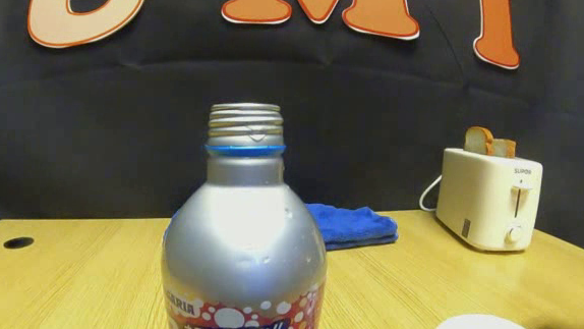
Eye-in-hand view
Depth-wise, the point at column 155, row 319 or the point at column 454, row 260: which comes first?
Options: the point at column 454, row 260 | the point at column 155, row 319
the point at column 155, row 319
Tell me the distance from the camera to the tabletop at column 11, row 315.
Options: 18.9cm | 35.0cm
18.9cm
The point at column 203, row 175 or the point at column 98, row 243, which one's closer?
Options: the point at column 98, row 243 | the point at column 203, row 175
the point at column 98, row 243
